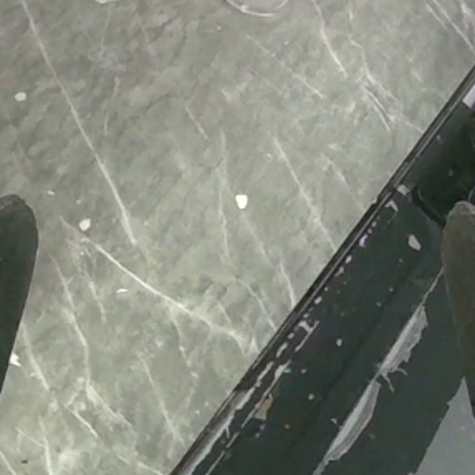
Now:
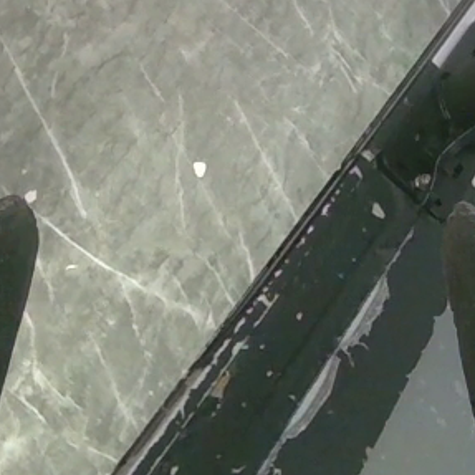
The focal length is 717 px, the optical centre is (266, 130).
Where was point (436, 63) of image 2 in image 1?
[467, 103]
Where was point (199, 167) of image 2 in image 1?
[241, 200]
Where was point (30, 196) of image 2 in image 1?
[84, 224]
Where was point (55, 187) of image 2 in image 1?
[107, 217]
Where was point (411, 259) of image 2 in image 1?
[448, 289]
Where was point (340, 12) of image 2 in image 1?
[372, 56]
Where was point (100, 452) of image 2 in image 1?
[148, 468]
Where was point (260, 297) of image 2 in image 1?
[301, 322]
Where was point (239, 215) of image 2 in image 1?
[279, 245]
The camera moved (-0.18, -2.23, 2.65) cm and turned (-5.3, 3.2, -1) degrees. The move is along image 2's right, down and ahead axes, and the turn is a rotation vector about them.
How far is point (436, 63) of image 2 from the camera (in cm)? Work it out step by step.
Match in image 1: (467, 103)
Lens distortion: small
Without the rotation = (467, 103) rotated by (5.3, -3.2, 1) degrees = (427, 40)
Shift in y = 40 - 63 = -23 px
Pixels from centre = 40 - 130 = -90 px
Depth = (focal length · move down - pixels from centre · move ahead) / shift = (717 · (-2.23) - (-90) · 2.65) / (-23) = (-1598.91 - (-238.5)) / (-23) = -1360.41 / (-23) = 59.1 cm
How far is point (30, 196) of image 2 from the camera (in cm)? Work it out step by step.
Match in image 1: (84, 224)
Lens distortion: small
Without the rotation = (84, 224) rotated by (5.3, -3.2, 1) degrees = (41, 155)
Shift in y = 155 - 196 = -41 px
Pixels from centre = 155 - 130 = 25 px
Depth = (focal length · move down - pixels from centre · move ahead) / shift = (717 · (-2.23) - 25 · 2.65) / (-41) = (-1598.91 - 66.25) / (-41) = -1665.16 / (-41) = 40.6 cm
